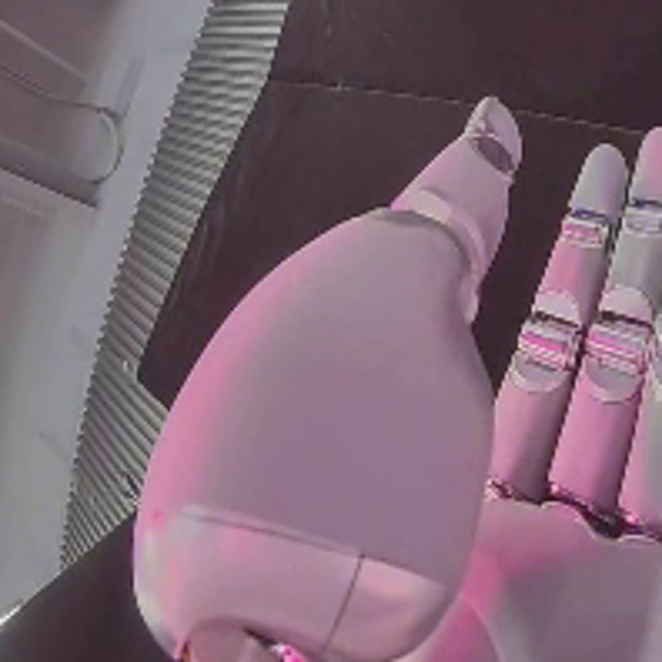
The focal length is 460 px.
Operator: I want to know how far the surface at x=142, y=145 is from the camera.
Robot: 1.65 m.
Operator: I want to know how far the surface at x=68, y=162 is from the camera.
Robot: 1.76 m.
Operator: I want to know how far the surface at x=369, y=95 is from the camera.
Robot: 0.93 m.
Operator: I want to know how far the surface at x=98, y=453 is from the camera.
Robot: 1.60 m.
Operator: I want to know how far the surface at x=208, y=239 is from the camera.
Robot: 1.22 m.
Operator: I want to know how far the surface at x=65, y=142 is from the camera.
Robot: 1.76 m.
